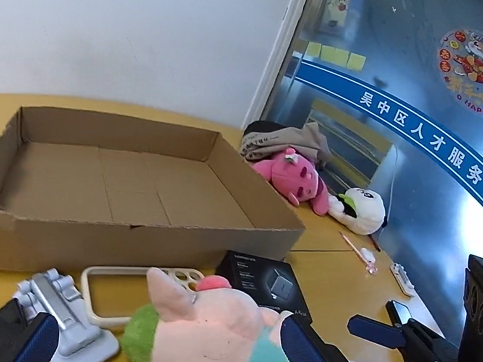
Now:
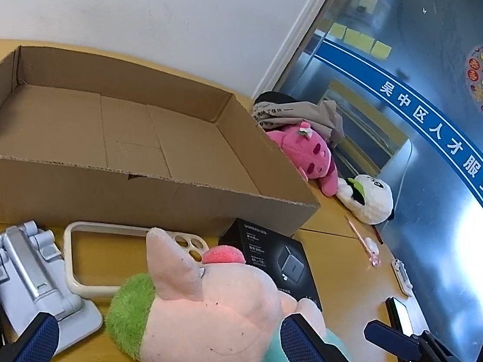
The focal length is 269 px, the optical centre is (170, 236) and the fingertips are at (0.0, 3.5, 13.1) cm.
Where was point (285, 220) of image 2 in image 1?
[273, 246]
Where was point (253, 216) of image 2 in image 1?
[243, 247]
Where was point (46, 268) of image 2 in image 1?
[69, 306]
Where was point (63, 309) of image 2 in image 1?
[86, 337]
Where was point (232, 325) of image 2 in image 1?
[220, 336]
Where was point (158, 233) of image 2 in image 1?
[155, 270]
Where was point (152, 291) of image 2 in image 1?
[155, 316]
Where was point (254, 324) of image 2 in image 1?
[238, 334]
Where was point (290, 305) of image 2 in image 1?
[273, 317]
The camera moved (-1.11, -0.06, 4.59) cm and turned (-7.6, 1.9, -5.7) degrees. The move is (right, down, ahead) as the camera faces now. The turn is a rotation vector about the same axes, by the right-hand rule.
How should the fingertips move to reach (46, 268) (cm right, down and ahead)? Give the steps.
Same point in image 1: (69, 306)
Lens distortion: too large to triangulate
Depth by eye ≈ 19.3 cm
Right of the camera ≈ -9.6 cm
Down from the camera ≈ 2.4 cm
Offset = (right, down, depth) - fingertips = (-9.6, 2.4, 19.3) - (0.0, 3.5, 13.1) = (-9.6, -1.1, 6.2) cm
Between the fingers? no
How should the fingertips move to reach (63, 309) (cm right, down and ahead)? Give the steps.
Same point in image 1: (86, 337)
Lens distortion: too large to triangulate
Depth by eye ≈ 17.0 cm
Right of the camera ≈ -7.3 cm
Down from the camera ≈ 5.0 cm
Offset = (right, down, depth) - fingertips = (-7.3, 5.0, 17.0) - (0.0, 3.5, 13.1) = (-7.3, 1.5, 3.9) cm
Between the fingers? no
